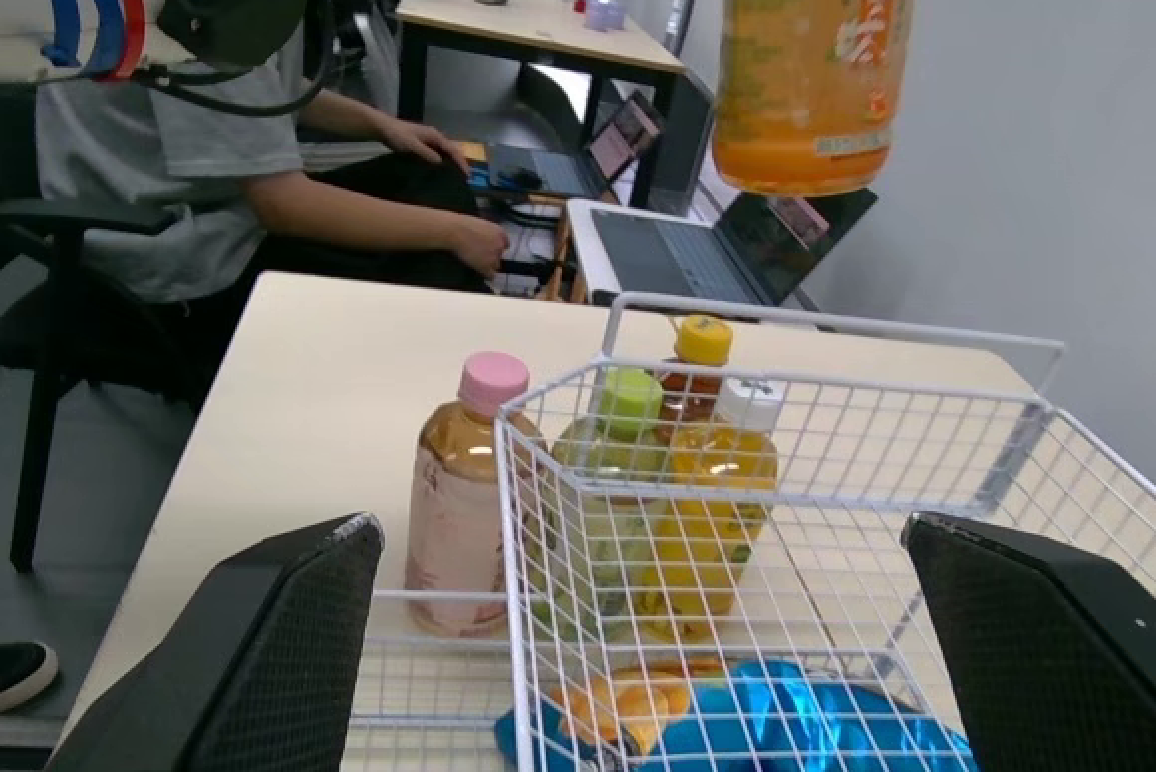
Query: Once the photo is flipped left to right, which side of the frame holds the laptop, right or left?
A) right
B) left
Result: B)
Query: For an observer way out past the laptop and the white cap @ x=752, y=405, facing the camera, which would be the foreground object, the white cap @ x=752, y=405 or the laptop?
A) the white cap
B) the laptop
Result: B)
Query: With +z pointing forward from the camera, does the green cap @ x=632, y=391 have the greater z coordinate compared with the laptop?
A) no
B) yes
Result: A)
Query: Trimming one side off the image so that the laptop is cut out, which side goes, the left or right?
A) left
B) right
Result: B)
